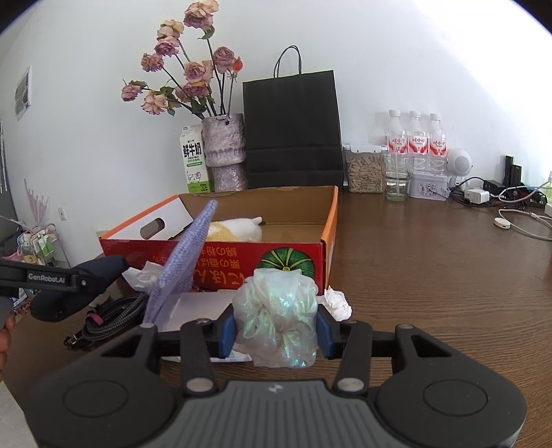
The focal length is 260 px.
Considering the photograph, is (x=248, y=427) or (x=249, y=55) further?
(x=249, y=55)

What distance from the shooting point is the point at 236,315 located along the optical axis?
0.383 feet

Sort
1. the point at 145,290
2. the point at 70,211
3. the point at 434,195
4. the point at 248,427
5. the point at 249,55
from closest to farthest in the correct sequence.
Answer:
the point at 248,427
the point at 145,290
the point at 434,195
the point at 249,55
the point at 70,211

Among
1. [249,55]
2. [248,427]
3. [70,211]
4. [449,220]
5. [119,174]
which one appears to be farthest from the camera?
[70,211]

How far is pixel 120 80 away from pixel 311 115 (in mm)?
830

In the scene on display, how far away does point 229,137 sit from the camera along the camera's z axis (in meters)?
0.658

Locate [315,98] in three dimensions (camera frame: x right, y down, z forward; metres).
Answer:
(0.097, -0.374, 0.552)

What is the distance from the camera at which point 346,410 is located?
4.6cm

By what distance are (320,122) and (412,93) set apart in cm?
30.9

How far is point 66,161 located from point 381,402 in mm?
1613

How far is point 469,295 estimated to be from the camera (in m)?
0.235

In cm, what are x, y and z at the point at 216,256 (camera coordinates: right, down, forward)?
(-6.3, 0.8, 26.8)

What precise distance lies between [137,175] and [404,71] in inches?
40.82

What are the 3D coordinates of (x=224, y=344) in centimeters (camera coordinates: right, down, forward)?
(-2.0, 3.7, 9.2)

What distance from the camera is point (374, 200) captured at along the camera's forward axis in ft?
1.868

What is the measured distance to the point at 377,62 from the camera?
1.781 feet

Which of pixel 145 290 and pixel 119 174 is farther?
pixel 119 174

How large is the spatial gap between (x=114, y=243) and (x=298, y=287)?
0.303 metres

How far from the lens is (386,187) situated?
575 millimetres

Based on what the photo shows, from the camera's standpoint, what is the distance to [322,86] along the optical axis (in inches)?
20.92

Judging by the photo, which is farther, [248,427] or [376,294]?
[376,294]

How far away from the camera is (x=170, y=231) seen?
1.526ft

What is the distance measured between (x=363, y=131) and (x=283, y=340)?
70.5 centimetres
